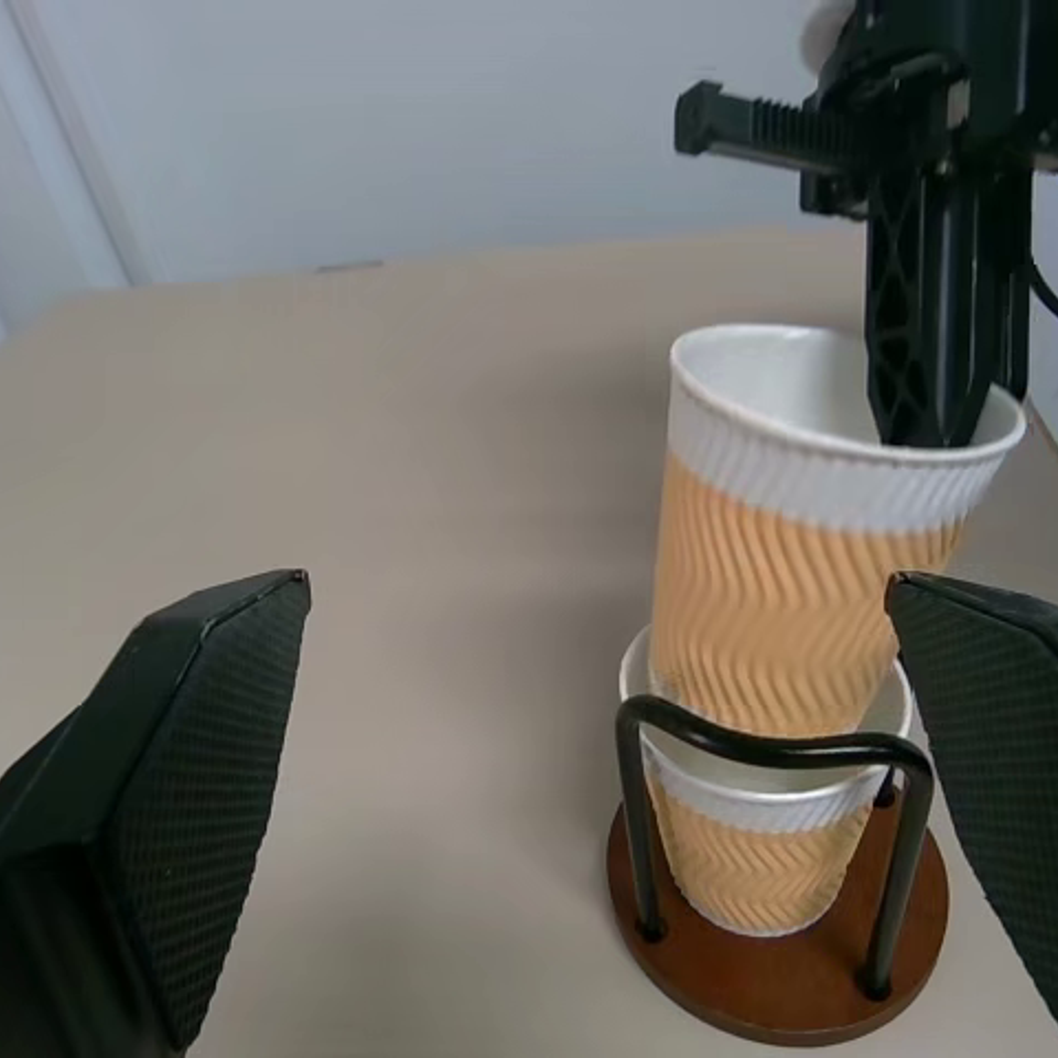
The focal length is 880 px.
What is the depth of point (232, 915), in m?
0.078
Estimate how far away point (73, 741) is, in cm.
6.5
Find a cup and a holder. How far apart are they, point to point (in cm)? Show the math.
Cup: pixel (792, 512), depth ≈ 16.2 cm
Holder: pixel (737, 981), depth ≈ 24.2 cm
Offset in the image plane ≈ 13.0 cm
Depth offset = 24.2 − 16.2 = 8.0 cm
Total distance = √(offset in the image plane² + depth offset²) = √(13.0² + 8.0²) = 15.3 cm
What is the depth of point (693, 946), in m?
0.250
